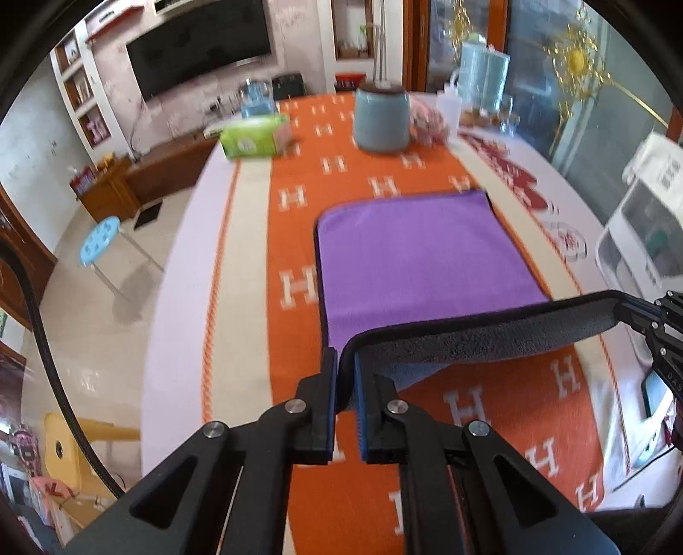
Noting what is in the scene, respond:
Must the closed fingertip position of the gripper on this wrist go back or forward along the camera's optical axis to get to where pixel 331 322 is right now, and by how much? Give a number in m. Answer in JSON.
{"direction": "forward", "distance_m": 0.155}

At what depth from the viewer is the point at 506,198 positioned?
39.8 centimetres

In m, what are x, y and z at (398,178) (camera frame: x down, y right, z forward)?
(-0.195, 0.103, 0.428)

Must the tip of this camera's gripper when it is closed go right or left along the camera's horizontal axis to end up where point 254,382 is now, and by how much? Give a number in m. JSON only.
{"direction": "left", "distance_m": 0.090}

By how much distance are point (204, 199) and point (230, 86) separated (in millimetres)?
1893

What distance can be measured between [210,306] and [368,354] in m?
0.265

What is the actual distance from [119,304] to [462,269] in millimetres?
1867

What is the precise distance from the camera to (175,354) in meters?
0.276

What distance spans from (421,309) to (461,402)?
0.113 metres

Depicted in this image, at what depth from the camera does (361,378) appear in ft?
0.298

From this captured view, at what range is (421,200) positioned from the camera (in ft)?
1.256

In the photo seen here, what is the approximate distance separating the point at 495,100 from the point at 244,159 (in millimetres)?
685

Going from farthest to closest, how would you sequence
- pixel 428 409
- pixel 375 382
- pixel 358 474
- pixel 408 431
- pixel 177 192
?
1. pixel 177 192
2. pixel 428 409
3. pixel 358 474
4. pixel 375 382
5. pixel 408 431

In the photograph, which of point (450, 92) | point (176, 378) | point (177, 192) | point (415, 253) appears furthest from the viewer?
point (177, 192)

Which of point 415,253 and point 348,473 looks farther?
point 415,253

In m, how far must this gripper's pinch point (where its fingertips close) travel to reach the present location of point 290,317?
0.175

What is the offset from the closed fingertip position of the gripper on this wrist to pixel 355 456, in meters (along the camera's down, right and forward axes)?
(0.123, 0.015, 0.081)

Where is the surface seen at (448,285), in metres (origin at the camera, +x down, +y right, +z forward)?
(-0.004, 0.132, 0.300)

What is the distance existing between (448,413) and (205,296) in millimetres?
323

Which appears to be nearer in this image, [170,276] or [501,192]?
[170,276]

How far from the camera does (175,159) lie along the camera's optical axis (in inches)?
61.74

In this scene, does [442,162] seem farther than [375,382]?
Yes

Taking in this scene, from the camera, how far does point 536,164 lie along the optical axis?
488 millimetres

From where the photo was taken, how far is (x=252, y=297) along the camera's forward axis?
1.028 ft

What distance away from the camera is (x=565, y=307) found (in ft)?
0.476

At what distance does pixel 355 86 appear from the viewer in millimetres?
1380

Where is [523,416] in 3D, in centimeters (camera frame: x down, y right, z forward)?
(14.0, 20.2, 21.1)
